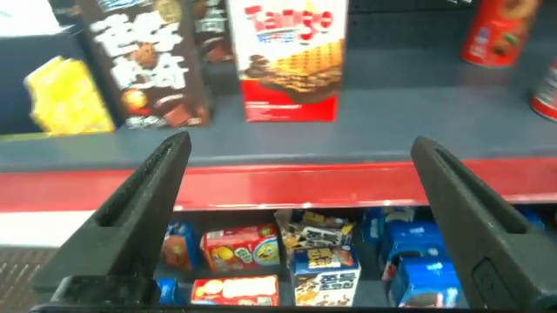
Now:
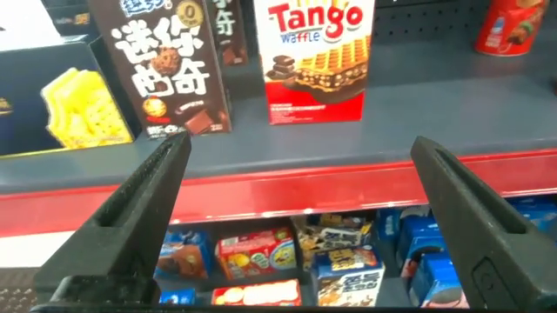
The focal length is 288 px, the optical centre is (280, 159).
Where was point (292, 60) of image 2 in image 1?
[266, 60]
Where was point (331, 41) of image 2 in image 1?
[304, 43]
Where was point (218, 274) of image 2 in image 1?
[201, 266]
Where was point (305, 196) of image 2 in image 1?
[273, 192]
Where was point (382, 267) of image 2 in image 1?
[358, 268]
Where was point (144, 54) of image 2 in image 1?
[125, 47]
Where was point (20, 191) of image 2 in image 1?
[2, 172]
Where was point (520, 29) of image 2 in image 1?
[505, 40]
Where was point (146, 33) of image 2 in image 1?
[127, 27]
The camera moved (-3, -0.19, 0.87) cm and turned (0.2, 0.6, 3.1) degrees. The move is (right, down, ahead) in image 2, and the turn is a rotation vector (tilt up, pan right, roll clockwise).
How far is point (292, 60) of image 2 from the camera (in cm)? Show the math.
In image 1: (266, 60)
Lens distortion: small
With the camera's turn undone = (266, 60) rotated by (-0.2, -0.6, -3.1) degrees = (258, 62)
Disparity in x = 258 - 292 = -34 px
Pixels from centre = 258 - 280 = -22 px
Depth = (focal length × move right - pixels from centre × move ahead) / disparity = (288 × (-3) - (-22) × 0.87) / (-34) = (-864 - (-19.14)) / (-34) = -844.86 / (-34) = 24.8 cm
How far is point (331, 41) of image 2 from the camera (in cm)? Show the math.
In image 1: (304, 43)
Lens distortion: small
With the camera's turn undone = (304, 43) rotated by (-0.2, -0.6, -3.1) degrees = (295, 43)
Disparity in x = 295 - 331 = -36 px
Pixels from centre = 295 - 280 = 15 px
Depth = (focal length × move right - pixels from centre × move ahead) / disparity = (288 × (-3) - 15 × 0.87) / (-36) = (-864 - 13.05) / (-36) = -877.05 / (-36) = 24.4 cm
